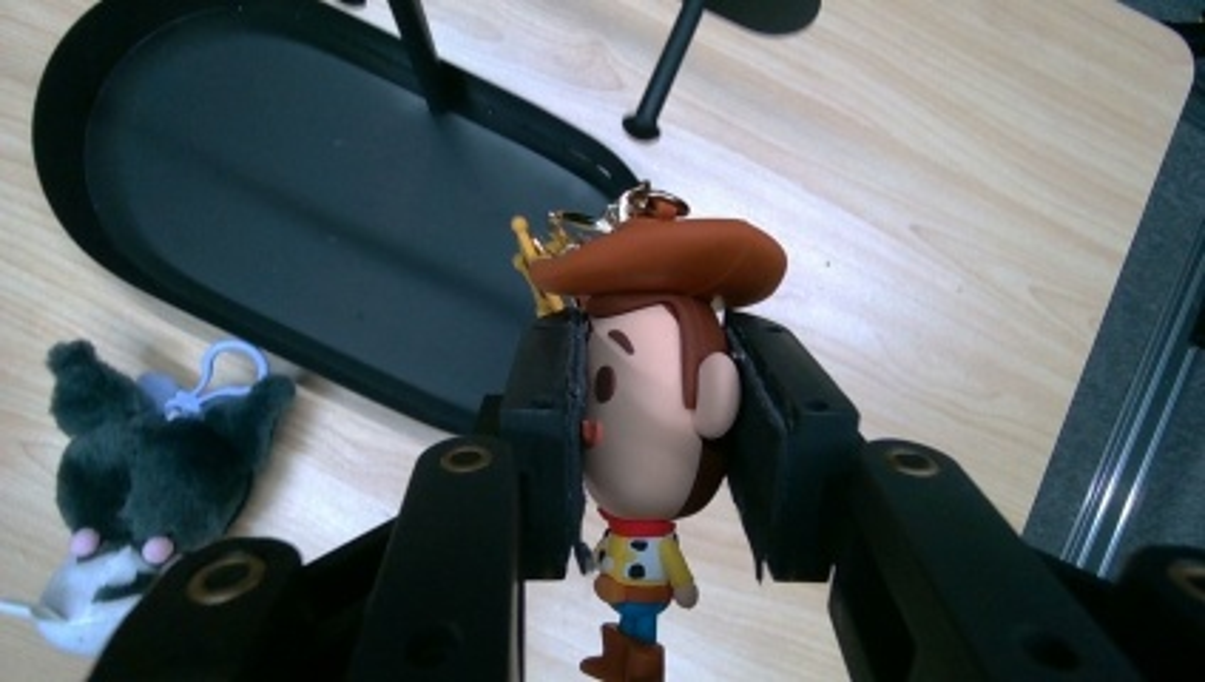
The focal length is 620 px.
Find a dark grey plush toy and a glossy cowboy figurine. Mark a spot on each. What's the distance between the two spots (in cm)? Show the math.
Dark grey plush toy: at (166, 458), depth ≈ 25.2 cm
Glossy cowboy figurine: at (672, 268), depth ≈ 9.1 cm
Gap in the image plane ≈ 19.9 cm
Depth gap = 25.2 − 9.1 = 16.1 cm
Distance = √(gap in the image plane² + depth gap²) = √(19.9² + 16.1²) = 25.6 cm
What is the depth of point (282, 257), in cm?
29.9
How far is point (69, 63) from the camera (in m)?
0.28
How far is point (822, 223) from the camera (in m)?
0.33
